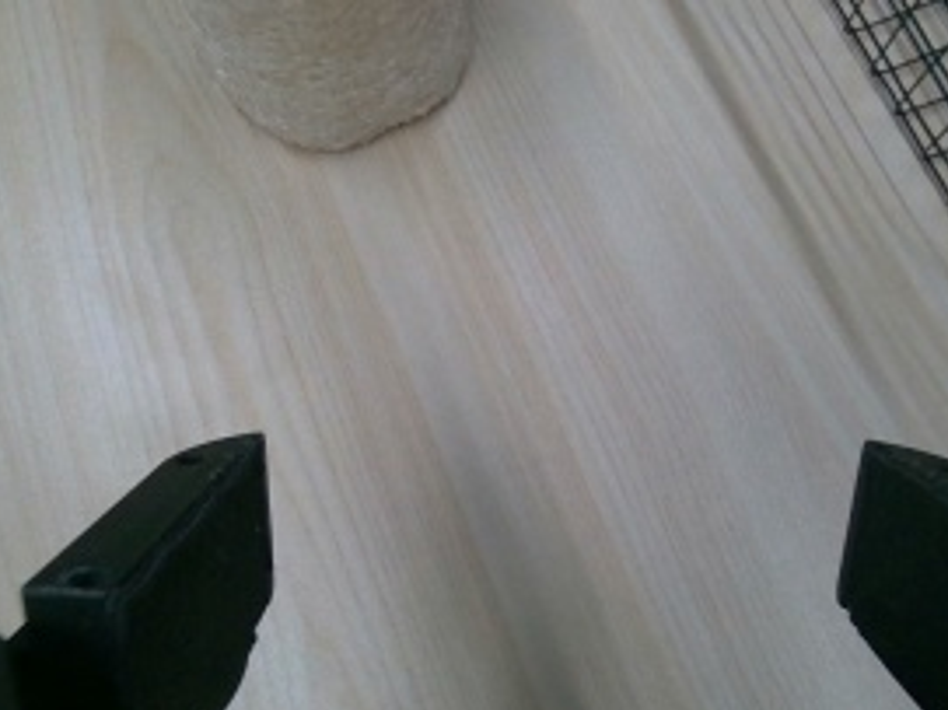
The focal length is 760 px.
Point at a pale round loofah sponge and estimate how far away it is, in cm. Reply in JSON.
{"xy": [337, 64], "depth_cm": 16.1}
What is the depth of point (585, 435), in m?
0.17
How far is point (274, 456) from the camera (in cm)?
17.2
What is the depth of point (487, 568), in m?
0.17
